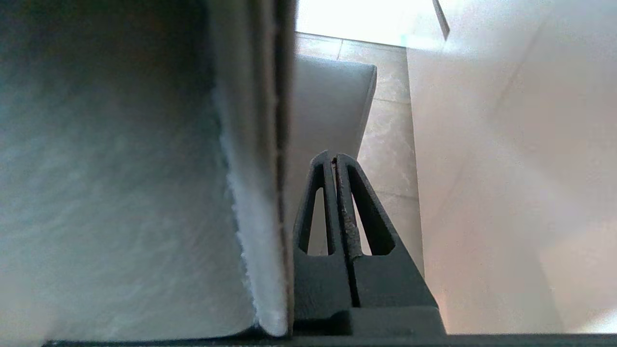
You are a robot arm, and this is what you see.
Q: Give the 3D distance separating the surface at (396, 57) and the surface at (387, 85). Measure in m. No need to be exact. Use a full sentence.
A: The direct distance between the surface at (396, 57) and the surface at (387, 85) works out to 0.3 meters.
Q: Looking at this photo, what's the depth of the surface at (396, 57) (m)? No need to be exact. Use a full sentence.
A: The range from the camera to the surface at (396, 57) is 1.7 meters.
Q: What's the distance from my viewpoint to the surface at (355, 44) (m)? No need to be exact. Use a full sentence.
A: The depth at the surface at (355, 44) is 1.8 meters.
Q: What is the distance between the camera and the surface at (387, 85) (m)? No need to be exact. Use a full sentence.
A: From the viewpoint of this photo, the surface at (387, 85) is 1.5 meters away.
